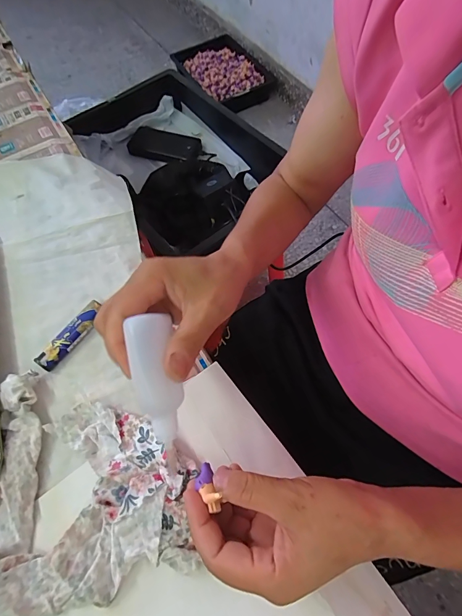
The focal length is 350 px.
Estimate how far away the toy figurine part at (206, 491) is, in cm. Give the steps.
Opposite edges: (202, 464), (219, 512)
Actual span ≈ 3.6 cm
Apparent span = √((219 - 202)² + (512 - 464)²) = 51 px
Depth = focal length × actual span / apparent span = 350 × 3.6 / 51 = 24.7 cm
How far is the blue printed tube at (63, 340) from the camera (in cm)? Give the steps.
Opposite edges: (101, 304), (40, 367)
Actual span ≈ 8.6 cm
Apparent span = √((101 - 40)² + (367 - 304)²) = 88 px
Depth = focal length × actual span / apparent span = 350 × 8.6 / 88 = 34.2 cm
